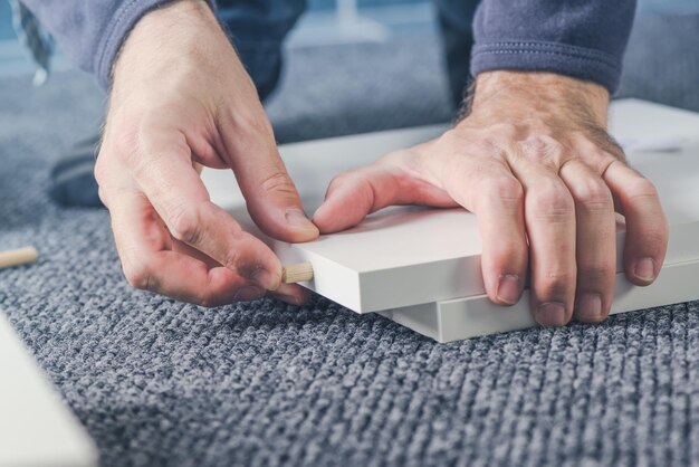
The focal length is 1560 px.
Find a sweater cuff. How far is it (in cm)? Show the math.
Position in the image: (548, 60)
Endpoints: (471, 51), (620, 68)
Span in pixels = √((620 - 471)² + (68 - 51)²) = 150 px
Real span ≈ 7.8 cm
Distance from the camera = focal length × real span / span in pixels = 1560 × 7.8 / 150 = 81.1 cm
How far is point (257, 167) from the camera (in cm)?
72.5
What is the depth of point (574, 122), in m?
0.753
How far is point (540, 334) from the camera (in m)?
0.686
